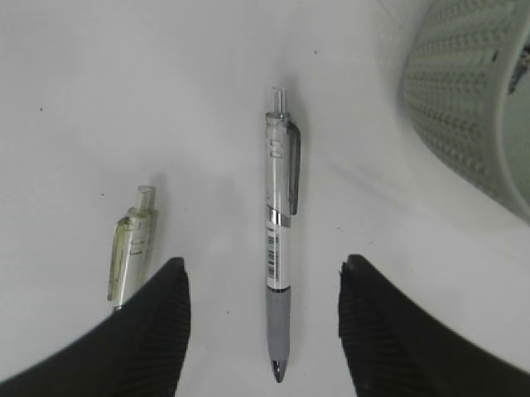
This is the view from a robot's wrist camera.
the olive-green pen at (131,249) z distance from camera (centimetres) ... 18
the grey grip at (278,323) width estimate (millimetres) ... 11
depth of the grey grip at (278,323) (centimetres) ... 20
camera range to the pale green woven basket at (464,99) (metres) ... 0.11
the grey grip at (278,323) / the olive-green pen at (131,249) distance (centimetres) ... 8
